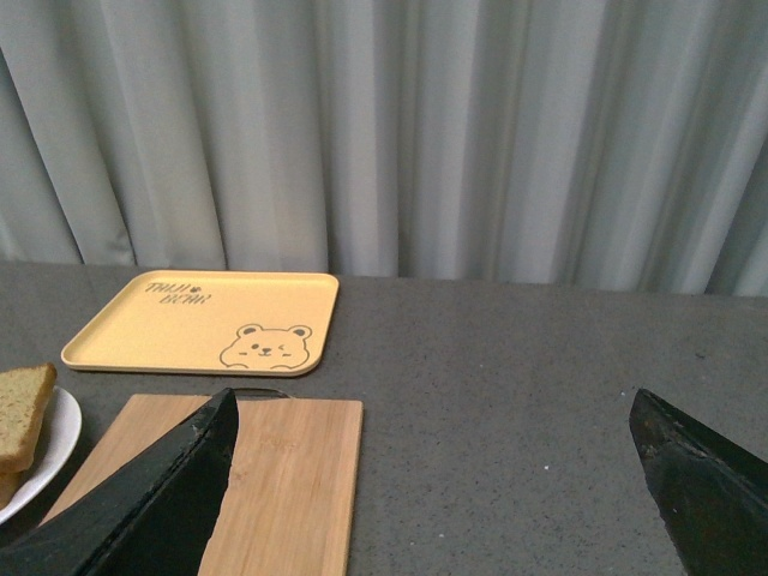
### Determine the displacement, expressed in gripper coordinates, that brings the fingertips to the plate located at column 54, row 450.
left 11.8 in, down 10.2 in, forward 8.5 in

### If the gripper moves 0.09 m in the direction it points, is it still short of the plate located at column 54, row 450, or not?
yes

